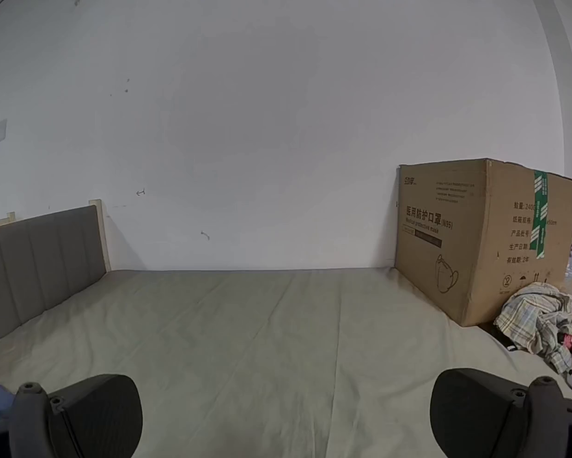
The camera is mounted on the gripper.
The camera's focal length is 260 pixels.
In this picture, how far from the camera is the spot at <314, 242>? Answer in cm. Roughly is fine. ~124 cm
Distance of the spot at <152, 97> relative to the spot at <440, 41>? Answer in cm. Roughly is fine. ~152 cm
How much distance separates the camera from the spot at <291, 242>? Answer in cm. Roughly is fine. ~124 cm
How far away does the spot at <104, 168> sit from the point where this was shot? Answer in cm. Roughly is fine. ~116 cm
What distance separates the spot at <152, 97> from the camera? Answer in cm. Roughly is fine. ~111 cm
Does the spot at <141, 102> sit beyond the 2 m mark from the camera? nope
